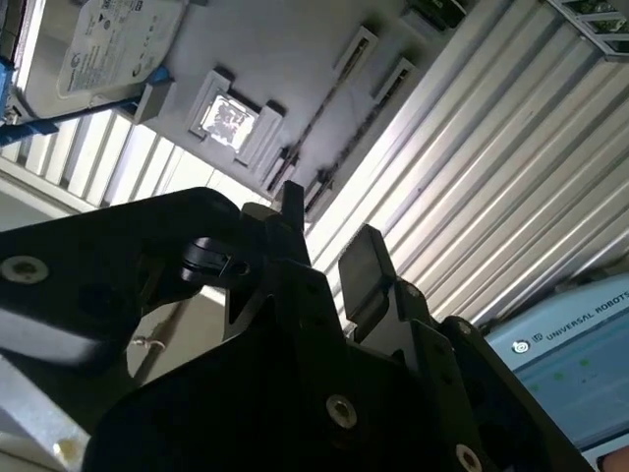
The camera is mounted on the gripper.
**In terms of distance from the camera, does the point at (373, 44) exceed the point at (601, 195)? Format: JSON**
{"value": false}

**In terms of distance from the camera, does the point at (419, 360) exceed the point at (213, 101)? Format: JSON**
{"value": false}

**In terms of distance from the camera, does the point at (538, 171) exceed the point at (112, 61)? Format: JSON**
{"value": true}

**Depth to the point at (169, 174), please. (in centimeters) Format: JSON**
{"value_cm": 34.9}

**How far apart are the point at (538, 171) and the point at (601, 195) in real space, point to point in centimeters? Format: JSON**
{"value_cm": 6.3}

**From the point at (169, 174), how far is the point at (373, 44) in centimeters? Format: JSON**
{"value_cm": 20.6}

